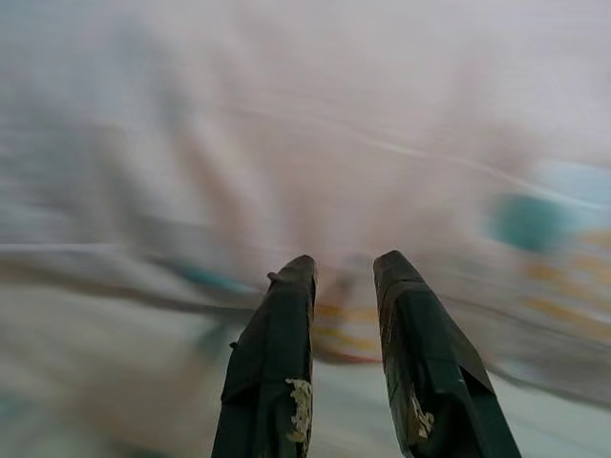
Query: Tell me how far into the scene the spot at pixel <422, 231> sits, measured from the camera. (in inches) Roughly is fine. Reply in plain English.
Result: The spot at pixel <422, 231> sits about 5in away.
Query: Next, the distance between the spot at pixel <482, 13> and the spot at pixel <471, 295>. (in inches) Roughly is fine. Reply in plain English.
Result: Roughly 4in.
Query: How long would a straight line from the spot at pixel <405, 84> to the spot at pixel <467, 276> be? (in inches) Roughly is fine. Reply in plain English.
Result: I get 3in.
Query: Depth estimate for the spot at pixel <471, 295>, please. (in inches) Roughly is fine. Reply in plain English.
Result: The camera is 6in from the spot at pixel <471, 295>.
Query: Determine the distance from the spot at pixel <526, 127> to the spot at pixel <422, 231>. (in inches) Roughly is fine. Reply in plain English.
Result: Looks like 2in.
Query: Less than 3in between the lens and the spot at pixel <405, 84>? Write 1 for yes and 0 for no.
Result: 0
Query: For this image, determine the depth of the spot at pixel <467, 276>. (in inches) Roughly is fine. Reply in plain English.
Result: Somewhere near 5in.
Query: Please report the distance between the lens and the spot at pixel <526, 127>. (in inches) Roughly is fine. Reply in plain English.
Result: 5in, roughly.
